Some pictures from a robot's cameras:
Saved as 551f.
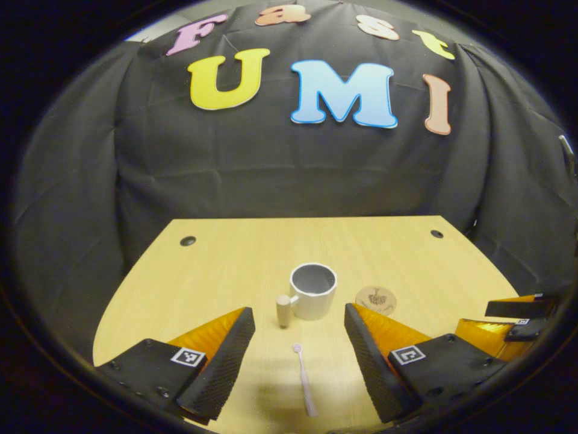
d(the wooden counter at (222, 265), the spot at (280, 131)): 22.4 inches
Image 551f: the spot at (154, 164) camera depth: 27.8 inches
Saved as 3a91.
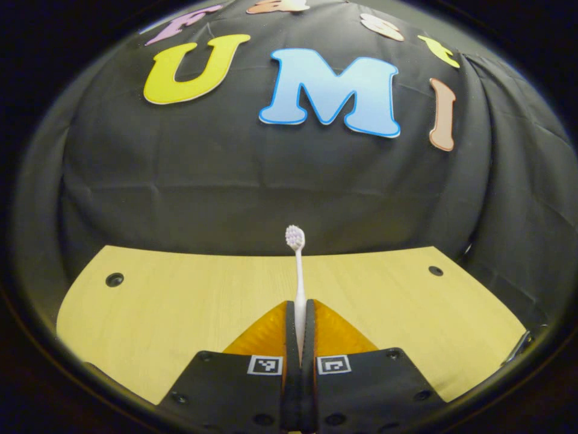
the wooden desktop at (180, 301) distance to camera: 14.3 inches
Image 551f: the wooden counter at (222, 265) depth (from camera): 20.3 inches
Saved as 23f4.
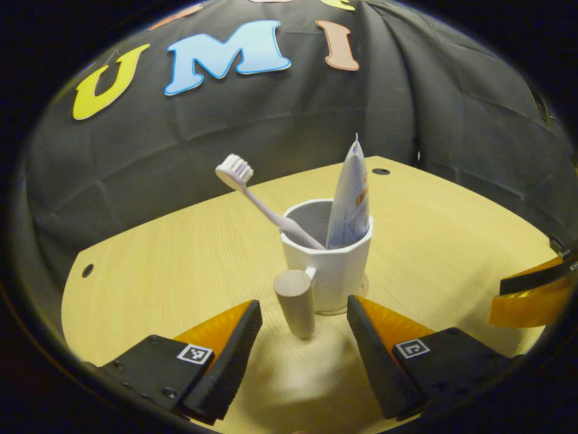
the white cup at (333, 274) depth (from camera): 6.3 inches
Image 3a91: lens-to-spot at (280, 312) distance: 4.5 inches
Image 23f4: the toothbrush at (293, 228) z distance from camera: 6.5 inches
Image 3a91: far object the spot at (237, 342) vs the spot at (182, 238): The spot at (182, 238)
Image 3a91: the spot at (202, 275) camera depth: 19.2 inches
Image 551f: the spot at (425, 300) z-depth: 14.4 inches
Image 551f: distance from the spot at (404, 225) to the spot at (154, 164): 45.6 inches
